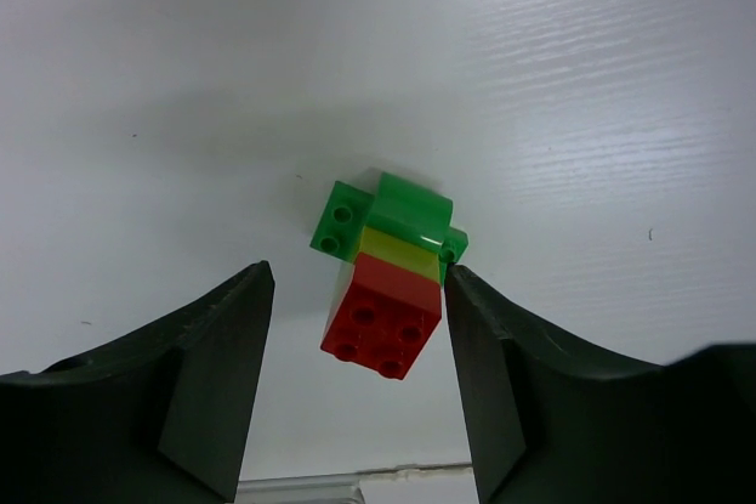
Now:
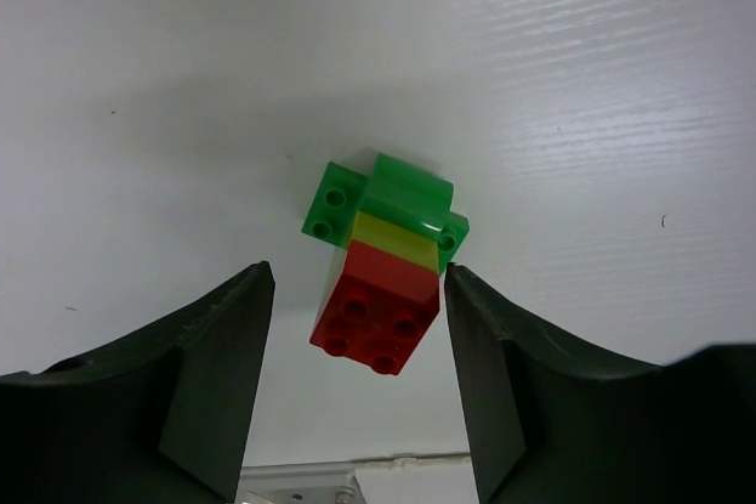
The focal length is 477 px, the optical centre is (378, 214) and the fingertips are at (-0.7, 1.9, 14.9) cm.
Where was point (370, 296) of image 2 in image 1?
[377, 304]
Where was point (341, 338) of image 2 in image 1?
[350, 343]
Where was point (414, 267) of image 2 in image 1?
[417, 278]
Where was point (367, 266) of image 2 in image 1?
[374, 277]
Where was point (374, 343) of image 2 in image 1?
[381, 348]
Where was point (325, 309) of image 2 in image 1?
[335, 317]
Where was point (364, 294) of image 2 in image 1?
[372, 302]
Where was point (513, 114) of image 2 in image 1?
[507, 135]
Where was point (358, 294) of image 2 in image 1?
[366, 302]
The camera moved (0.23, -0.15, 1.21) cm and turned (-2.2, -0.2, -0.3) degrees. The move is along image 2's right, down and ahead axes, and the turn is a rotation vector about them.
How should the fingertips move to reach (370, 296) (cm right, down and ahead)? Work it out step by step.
Same point in image 1: (377, 304)
Lens distortion: small
Corrected for the turn = (377, 304) rotated by (2.2, 0.2, 0.3) degrees = (378, 285)
Parallax in y = 285 - 296 = -11 px
Pixels from centre = 285 - 214 = 71 px
Depth = (focal length * move down - pixels from centre * move ahead) / parallax = (477 * (-0.15) - 71 * 1.21) / (-11) = (-71.55 - 85.91) / (-11) = -157.46 / (-11) = 14.3 cm
Right of the camera = (x - centre x) * depth / focal length = (370 - 378) * 14.3 / 477 = -0.2 cm
Down from the camera = (y - centre y) * depth / focal length = (296 - 214) * 14.3 / 477 = 2.5 cm
From the fingertips = (right, down, depth) - fingertips = (-0.2, 2.5, 14.3) - (-0.7, 1.9, 14.9) = (0.5, 0.6, -0.6) cm
If I closed now, would that point be between the fingertips? yes
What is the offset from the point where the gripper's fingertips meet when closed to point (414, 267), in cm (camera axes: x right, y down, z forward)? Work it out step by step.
Same point in image 1: (417, 278)
Lens distortion: small
Corrected for the turn = (417, 278) rotated by (2.2, 0.2, 0.3) degrees = (418, 260)
Parallax in y = 260 - 267 = -7 px, too small to triangulate
Depth by eye ≈ 15.5 cm
Right of the camera = (x - centre x) * depth / focal length = (414 - 378) * 15.5 / 477 = 1.2 cm
Down from the camera = (y - centre y) * depth / focal length = (267 - 214) * 15.5 / 477 = 1.7 cm
From the fingertips = (right, down, depth) - fingertips = (1.2, 1.7, 15.5) - (-0.7, 1.9, 14.9) = (1.9, -0.2, 0.6) cm
If I closed now, would that point be between the fingertips? yes
